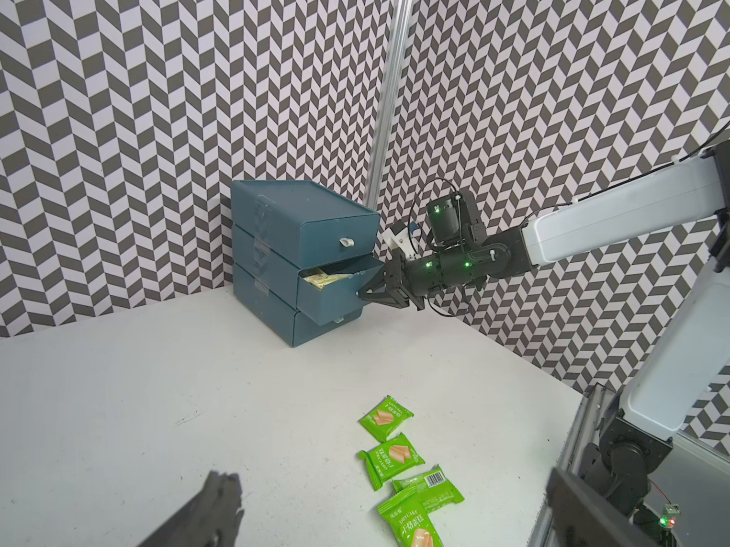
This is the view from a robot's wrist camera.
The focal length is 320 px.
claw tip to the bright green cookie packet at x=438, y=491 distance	377 millimetres
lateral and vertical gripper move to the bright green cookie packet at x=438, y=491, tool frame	79 millimetres to the right, 308 millimetres down
